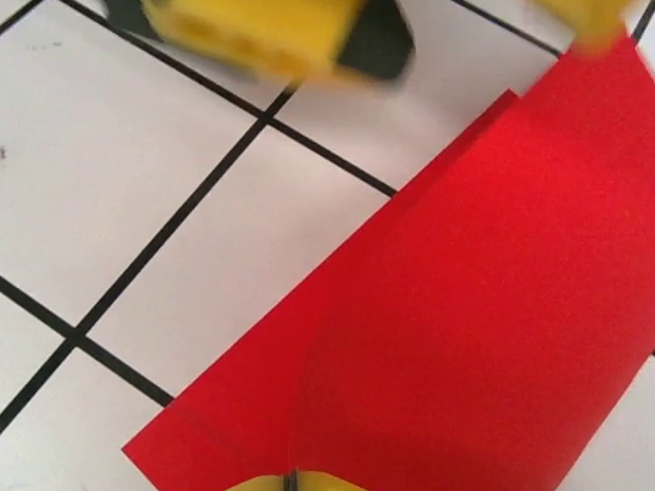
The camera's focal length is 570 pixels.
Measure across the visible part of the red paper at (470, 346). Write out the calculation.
Real span ≈ 9.4 cm
Edge pixels: (362, 229), (575, 459)
Apparent span = √((575 − 362)² + (459 − 229)²) = 313 px
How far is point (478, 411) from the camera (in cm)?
15.7
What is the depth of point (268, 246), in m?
0.18
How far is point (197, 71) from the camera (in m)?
0.21
